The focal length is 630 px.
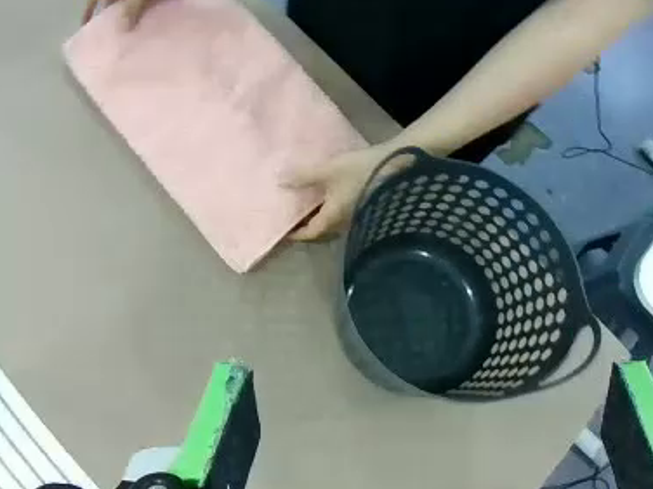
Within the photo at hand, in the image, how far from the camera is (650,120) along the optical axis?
2054mm

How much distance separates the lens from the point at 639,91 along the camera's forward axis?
2090mm

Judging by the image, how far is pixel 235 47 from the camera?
800 millimetres

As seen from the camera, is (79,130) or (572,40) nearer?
(572,40)

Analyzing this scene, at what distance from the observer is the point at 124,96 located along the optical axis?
773 mm

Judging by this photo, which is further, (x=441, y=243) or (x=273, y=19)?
(x=273, y=19)

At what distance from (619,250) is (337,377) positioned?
99.0 centimetres

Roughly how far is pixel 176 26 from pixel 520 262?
53.8cm

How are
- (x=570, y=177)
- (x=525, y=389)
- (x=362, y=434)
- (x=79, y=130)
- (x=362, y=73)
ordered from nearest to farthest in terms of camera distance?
(x=525, y=389) < (x=362, y=434) < (x=79, y=130) < (x=362, y=73) < (x=570, y=177)

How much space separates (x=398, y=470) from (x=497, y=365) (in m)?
0.173

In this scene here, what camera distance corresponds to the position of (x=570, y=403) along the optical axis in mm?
764

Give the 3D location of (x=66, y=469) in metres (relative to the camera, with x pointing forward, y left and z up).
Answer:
(0.774, 0.360, -0.305)

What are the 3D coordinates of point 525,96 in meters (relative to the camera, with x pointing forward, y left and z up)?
(0.630, -0.209, 0.158)

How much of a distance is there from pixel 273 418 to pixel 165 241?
0.246 m

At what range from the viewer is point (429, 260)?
2.579ft

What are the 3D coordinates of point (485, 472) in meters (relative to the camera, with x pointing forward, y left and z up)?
(0.721, -0.189, -0.283)

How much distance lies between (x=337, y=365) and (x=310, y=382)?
3.9cm

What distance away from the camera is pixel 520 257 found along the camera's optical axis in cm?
68.4

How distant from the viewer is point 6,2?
81.4 centimetres

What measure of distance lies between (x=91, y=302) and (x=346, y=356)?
1.023 feet

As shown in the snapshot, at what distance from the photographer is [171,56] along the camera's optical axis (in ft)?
2.577

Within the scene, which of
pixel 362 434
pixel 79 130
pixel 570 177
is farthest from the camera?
pixel 570 177

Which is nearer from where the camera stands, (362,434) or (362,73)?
(362,434)
